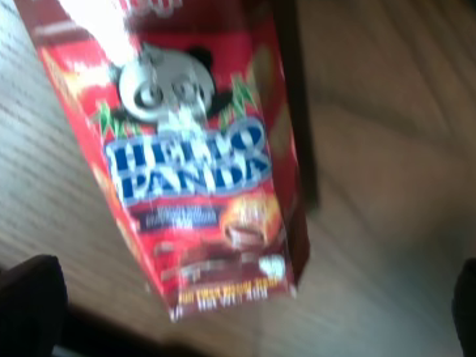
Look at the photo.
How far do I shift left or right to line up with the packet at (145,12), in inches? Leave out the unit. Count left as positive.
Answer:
1.2
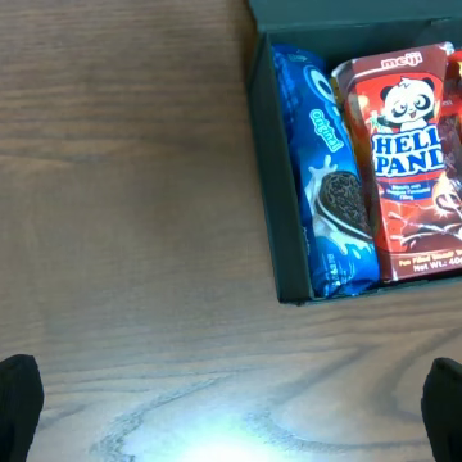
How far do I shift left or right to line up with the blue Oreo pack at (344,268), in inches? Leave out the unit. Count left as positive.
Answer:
-2.6
